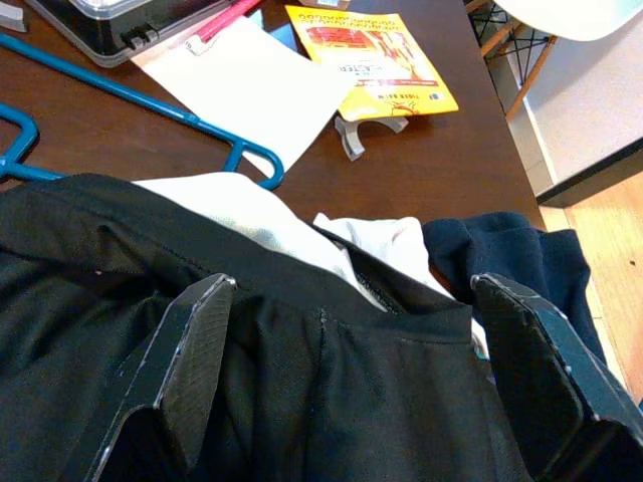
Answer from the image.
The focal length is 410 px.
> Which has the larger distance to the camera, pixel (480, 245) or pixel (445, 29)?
pixel (445, 29)
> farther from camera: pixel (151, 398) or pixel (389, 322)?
pixel (389, 322)
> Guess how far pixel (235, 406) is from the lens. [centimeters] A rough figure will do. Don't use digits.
twelve centimetres
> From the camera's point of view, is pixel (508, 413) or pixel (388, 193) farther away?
pixel (388, 193)
